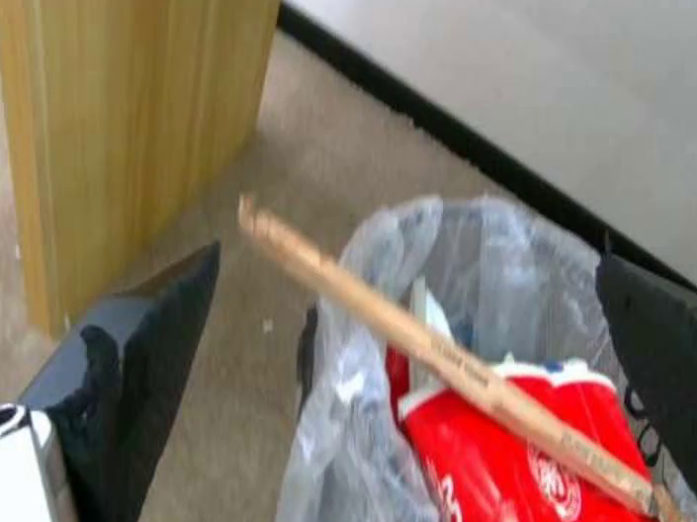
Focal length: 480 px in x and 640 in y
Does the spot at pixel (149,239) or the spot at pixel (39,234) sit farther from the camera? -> the spot at pixel (149,239)
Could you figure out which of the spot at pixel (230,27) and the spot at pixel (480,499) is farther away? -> the spot at pixel (230,27)
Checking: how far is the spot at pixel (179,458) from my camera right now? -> about 46.0cm
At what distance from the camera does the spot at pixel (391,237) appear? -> about 28.7cm
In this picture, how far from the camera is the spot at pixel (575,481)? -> about 24.0cm
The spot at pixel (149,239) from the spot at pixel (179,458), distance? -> about 23.8cm
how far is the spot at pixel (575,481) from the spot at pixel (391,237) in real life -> about 14.0cm
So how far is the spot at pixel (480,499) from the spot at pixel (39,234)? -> about 42.1cm
